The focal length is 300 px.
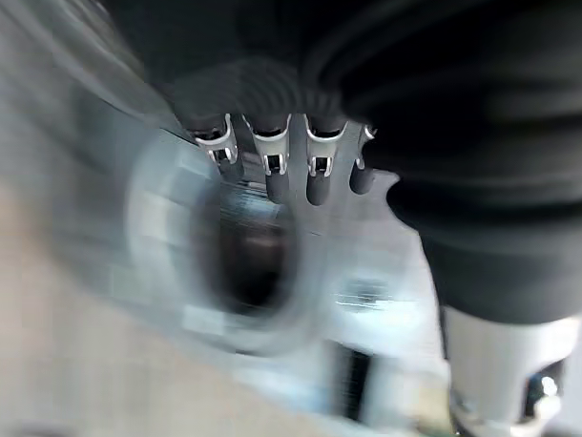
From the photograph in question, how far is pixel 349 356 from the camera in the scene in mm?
461

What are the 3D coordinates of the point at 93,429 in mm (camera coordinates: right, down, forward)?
(-589, 633, 874)

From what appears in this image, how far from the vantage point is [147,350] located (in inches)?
34.69

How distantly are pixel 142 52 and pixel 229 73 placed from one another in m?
0.018

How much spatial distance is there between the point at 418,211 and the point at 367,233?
387mm

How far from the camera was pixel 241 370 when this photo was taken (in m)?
0.561

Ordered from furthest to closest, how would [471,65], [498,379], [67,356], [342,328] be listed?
1. [67,356]
2. [342,328]
3. [498,379]
4. [471,65]

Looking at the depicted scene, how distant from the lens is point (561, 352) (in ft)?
0.196

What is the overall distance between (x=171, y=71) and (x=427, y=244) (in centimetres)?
7.0

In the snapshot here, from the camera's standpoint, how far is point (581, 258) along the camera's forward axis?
48 millimetres

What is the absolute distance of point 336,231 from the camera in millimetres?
453

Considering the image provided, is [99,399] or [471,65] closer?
[471,65]

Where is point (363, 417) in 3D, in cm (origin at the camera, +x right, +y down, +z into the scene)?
(11.8, 32.7, 46.7)

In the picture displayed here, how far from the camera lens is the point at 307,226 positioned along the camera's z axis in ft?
1.550

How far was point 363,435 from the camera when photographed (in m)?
0.473

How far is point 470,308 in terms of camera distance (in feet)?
0.210

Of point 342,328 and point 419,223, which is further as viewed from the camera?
point 342,328

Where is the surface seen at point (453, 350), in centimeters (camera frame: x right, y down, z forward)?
(4.0, 3.3, 7.1)

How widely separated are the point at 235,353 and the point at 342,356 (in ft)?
0.722

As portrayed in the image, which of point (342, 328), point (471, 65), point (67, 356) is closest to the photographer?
point (471, 65)

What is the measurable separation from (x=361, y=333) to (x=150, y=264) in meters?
0.467

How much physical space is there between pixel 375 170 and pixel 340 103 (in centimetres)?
1.5

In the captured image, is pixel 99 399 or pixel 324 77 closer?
pixel 324 77
